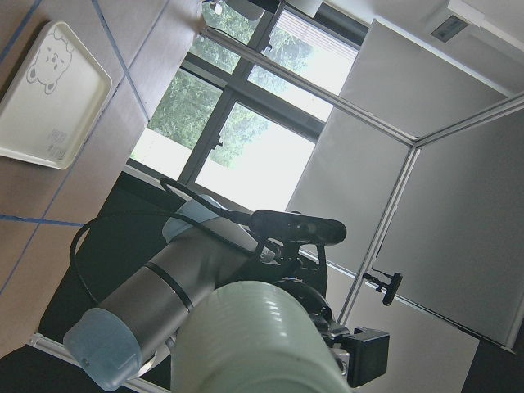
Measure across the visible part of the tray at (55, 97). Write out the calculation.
Physical size ≈ 22.5 cm
Edge pixels: (21, 160), (83, 45)
Size in the image = √((83 - 21)² + (160 - 45)²) = 131 px
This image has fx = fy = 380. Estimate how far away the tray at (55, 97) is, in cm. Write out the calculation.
Distance from the camera = focal length × physical size / size in the image = 380 × 22.5 / 131 = 65.3 cm
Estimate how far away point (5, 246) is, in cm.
75.1
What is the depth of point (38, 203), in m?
0.80
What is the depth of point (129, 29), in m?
0.82
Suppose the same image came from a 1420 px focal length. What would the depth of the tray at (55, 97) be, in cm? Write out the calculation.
Distance from the camera = focal length × physical size / size in the image = 1420 × 22.5 / 131 = 243.9 cm
